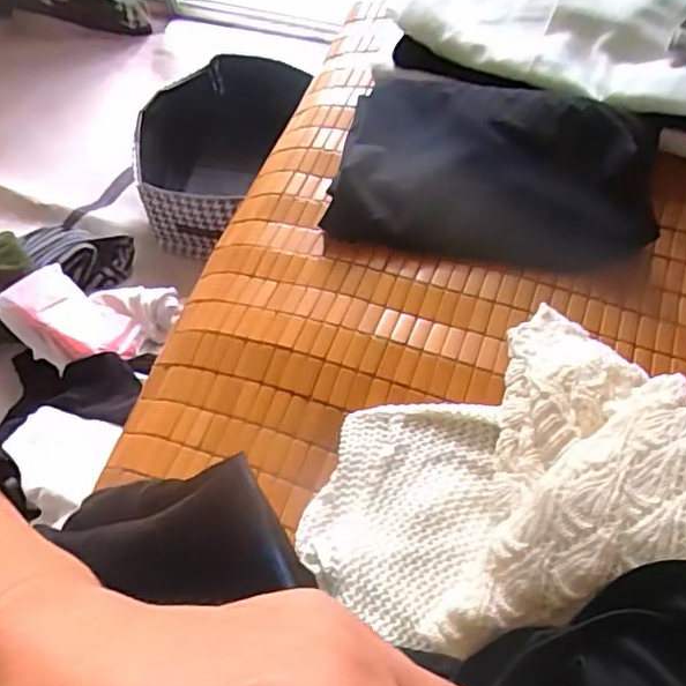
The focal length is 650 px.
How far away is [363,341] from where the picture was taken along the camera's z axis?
1.950 feet

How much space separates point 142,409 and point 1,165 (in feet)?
3.781

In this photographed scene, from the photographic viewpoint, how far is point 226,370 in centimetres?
60.4

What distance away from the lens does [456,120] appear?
0.650m

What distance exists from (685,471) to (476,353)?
0.650 feet

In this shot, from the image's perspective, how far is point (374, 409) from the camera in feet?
1.805

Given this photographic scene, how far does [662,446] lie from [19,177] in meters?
1.469

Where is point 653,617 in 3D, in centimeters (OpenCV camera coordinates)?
(17.8, 15.8, 37.4)

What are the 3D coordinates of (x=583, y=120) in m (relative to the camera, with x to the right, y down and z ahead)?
(0.225, -0.207, 0.617)

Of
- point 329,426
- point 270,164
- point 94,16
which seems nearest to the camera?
point 329,426

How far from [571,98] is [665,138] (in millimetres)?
105

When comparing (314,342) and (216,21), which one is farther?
(216,21)

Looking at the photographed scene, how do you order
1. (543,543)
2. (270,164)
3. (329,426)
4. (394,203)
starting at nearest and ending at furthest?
(543,543) < (329,426) < (394,203) < (270,164)

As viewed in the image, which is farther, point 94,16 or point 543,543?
point 94,16

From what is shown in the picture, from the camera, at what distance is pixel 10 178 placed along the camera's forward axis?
4.853 ft

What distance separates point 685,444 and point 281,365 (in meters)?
0.326

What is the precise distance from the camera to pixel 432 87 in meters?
0.692

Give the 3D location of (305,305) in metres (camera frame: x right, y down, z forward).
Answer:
(-0.036, -0.036, 0.624)

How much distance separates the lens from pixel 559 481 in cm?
44.5

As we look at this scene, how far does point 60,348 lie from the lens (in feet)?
3.445

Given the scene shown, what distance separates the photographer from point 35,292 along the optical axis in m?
1.130

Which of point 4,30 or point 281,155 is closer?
point 281,155

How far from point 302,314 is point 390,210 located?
13.3cm
